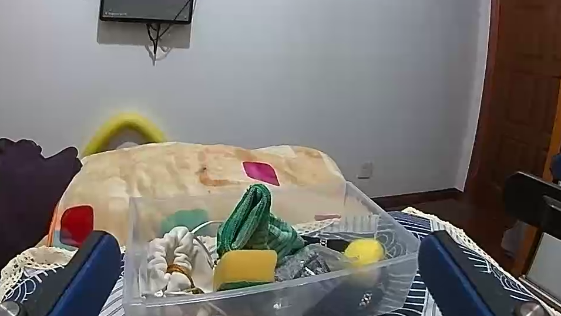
How long is the yellow sponge near (239, 267), measured along its longest visible side? [inches] Tell me briefly.
Answer: The span of the yellow sponge near (239, 267) along its longest direction is 1.8 inches.
